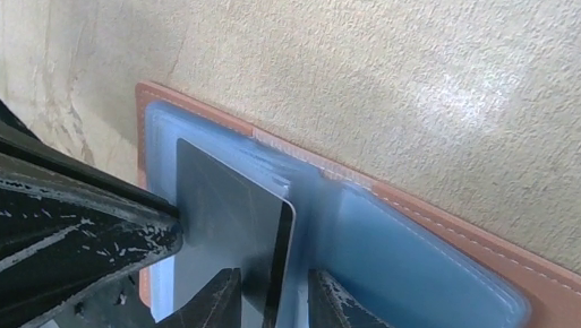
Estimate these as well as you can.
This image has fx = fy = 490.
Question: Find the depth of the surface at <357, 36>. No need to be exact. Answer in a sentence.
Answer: Seen from the camera, the surface at <357, 36> lies at a depth of 0.12 m.

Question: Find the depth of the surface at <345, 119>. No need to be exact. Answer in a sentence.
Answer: Seen from the camera, the surface at <345, 119> lies at a depth of 0.13 m.

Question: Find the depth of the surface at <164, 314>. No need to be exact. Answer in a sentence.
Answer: Seen from the camera, the surface at <164, 314> lies at a depth of 0.20 m.

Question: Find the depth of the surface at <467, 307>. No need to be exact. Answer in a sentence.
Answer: Seen from the camera, the surface at <467, 307> lies at a depth of 0.11 m.

